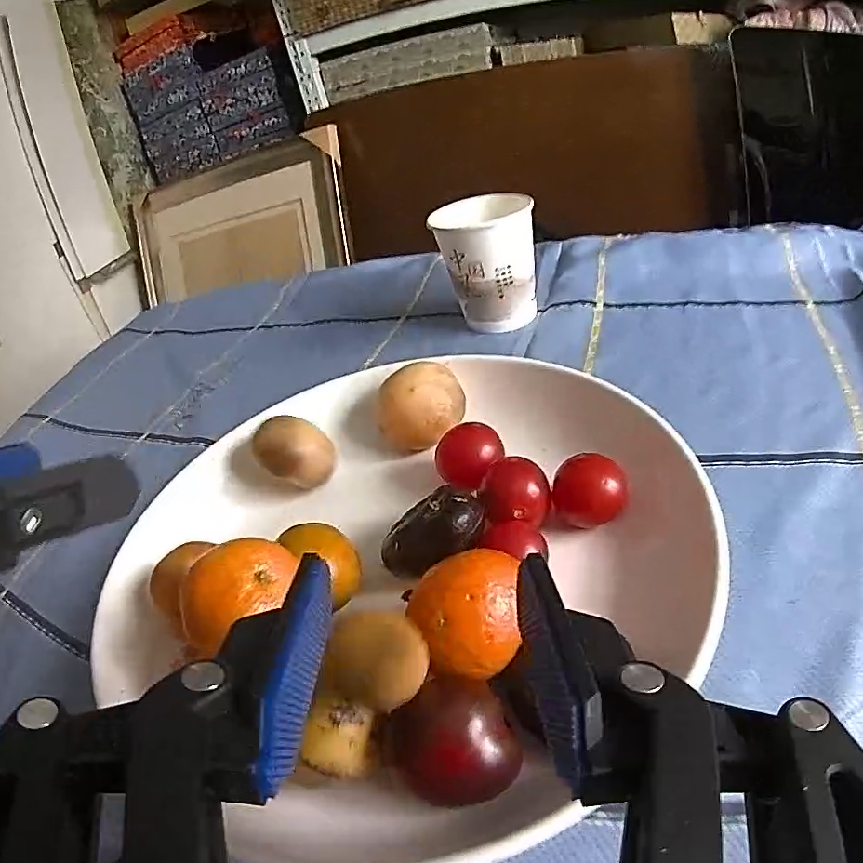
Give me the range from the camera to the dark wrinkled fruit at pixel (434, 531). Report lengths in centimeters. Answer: Roughly 20.9 cm
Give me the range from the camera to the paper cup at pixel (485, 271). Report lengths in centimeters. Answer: Roughly 36.7 cm
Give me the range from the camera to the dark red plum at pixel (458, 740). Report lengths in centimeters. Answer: Roughly 13.7 cm
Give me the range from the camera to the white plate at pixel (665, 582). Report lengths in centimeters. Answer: Roughly 18.5 cm
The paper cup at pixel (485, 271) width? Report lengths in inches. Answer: Roughly 2.4 in
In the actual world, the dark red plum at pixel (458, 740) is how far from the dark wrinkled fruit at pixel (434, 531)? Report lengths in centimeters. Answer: Roughly 8.5 cm
